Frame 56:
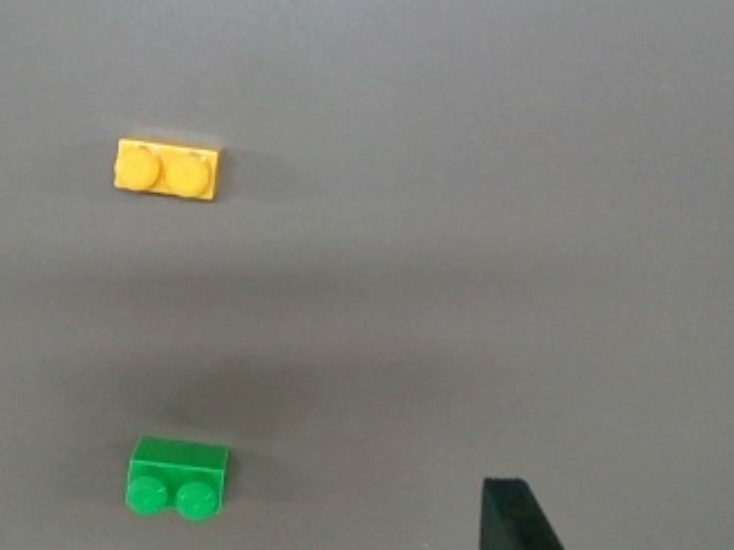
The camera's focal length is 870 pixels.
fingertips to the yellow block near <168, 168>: 0.382m.
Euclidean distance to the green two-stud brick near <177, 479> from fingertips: 0.427m.
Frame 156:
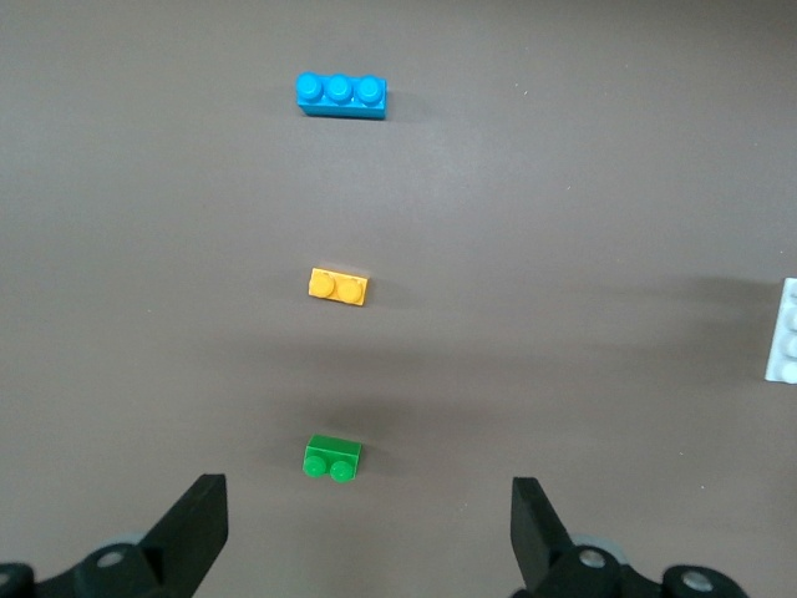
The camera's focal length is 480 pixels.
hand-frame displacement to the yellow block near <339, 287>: Left by 0.060m, up by 0.049m, forward by 0.376m.
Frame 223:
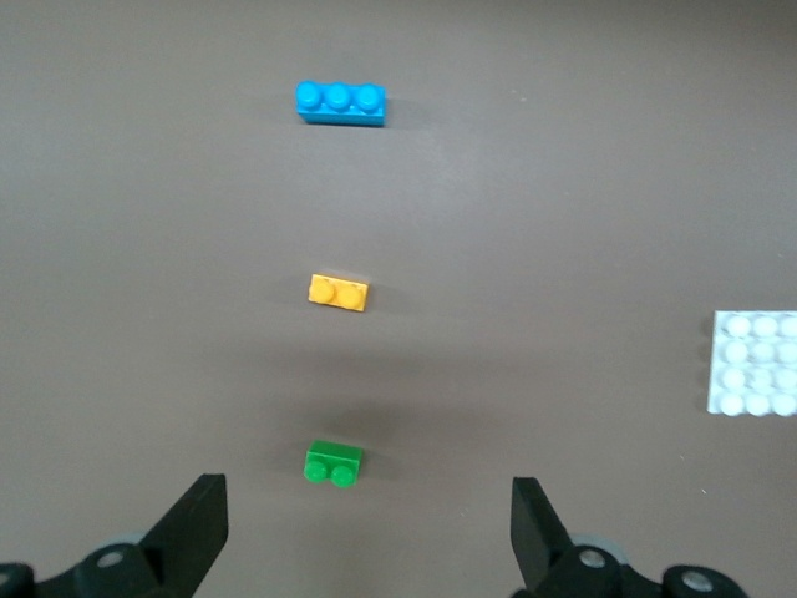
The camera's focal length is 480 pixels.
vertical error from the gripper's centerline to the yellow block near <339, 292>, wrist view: Up by 0.043m.
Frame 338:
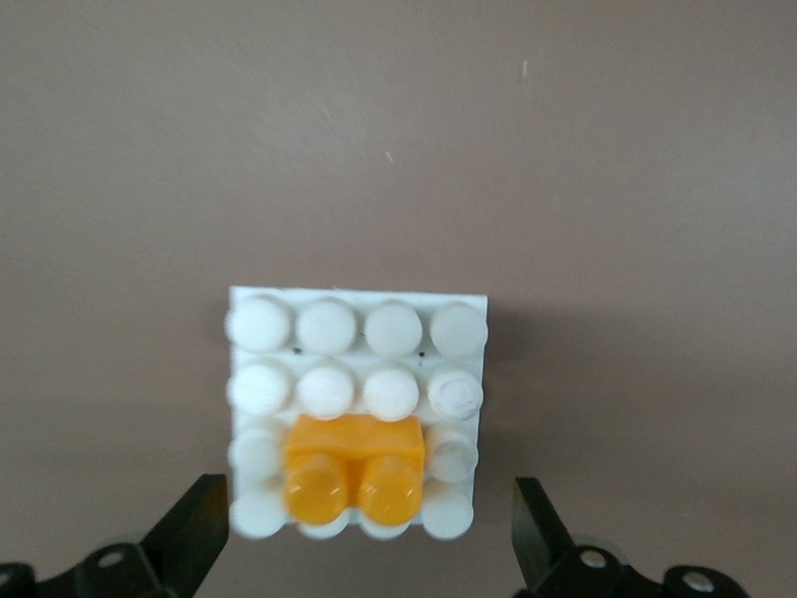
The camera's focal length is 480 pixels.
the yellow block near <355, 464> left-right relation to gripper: Left.
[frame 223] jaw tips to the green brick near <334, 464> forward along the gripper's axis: 0.391m.
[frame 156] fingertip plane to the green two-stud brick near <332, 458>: 0.390m.
